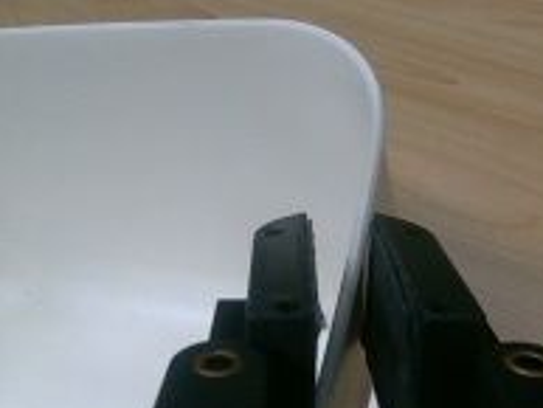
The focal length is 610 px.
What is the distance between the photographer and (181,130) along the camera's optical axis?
7.97 inches

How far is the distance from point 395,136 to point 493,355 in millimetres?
245

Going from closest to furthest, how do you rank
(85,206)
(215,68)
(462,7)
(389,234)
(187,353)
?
1. (187,353)
2. (389,234)
3. (215,68)
4. (85,206)
5. (462,7)

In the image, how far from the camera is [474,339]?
7.2cm

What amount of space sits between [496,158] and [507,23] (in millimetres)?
93

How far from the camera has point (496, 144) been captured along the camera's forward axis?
0.937 ft

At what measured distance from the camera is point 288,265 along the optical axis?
0.085 m

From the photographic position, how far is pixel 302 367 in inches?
2.91

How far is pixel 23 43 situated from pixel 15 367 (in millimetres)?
144

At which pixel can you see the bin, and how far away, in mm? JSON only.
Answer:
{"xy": [32, 187], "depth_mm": 248}

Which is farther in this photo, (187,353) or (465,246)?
(465,246)

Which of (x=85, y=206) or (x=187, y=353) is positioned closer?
(x=187, y=353)

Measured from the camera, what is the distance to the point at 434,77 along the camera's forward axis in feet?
1.059

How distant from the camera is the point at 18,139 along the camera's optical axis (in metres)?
0.232

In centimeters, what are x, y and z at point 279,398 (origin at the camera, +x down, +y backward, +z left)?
(2.4, -7.4, -0.1)

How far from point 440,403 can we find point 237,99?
129mm

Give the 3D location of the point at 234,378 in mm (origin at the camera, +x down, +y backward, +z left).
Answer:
(19, -66, 4)

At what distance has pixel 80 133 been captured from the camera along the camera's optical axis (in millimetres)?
219
